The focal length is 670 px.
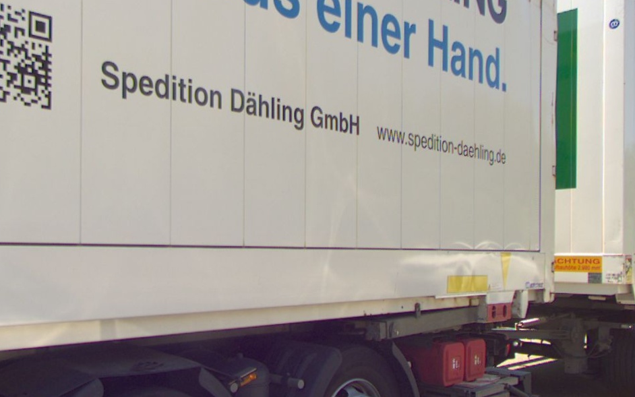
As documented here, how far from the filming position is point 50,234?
2194 millimetres

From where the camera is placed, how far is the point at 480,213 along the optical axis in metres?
4.52

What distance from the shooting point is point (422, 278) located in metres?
3.97

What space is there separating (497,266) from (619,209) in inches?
104

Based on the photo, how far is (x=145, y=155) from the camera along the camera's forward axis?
8.37ft

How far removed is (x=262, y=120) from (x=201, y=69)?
1.35ft

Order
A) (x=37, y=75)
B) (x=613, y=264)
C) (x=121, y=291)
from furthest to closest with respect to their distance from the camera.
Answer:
(x=613, y=264)
(x=121, y=291)
(x=37, y=75)

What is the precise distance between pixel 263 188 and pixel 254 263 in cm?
33

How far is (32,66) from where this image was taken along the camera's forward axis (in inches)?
87.1

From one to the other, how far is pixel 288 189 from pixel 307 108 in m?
0.38

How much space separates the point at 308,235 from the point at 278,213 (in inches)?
8.7

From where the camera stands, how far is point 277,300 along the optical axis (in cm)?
307

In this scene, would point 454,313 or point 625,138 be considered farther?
point 625,138

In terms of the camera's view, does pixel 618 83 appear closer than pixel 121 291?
No

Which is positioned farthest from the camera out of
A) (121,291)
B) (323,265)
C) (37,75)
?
(323,265)

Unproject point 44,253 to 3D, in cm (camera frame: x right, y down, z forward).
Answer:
(-94, 18, 220)

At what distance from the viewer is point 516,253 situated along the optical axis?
4.82 m

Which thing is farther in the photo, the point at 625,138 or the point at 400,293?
the point at 625,138

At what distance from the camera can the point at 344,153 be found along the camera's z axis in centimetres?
347

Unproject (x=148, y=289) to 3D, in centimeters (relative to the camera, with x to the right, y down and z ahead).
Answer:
(-66, 34, 254)

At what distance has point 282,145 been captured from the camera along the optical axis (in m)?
3.15

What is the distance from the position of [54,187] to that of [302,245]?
1.28 m

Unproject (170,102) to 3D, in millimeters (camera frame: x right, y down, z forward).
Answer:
(-588, -371, 2651)
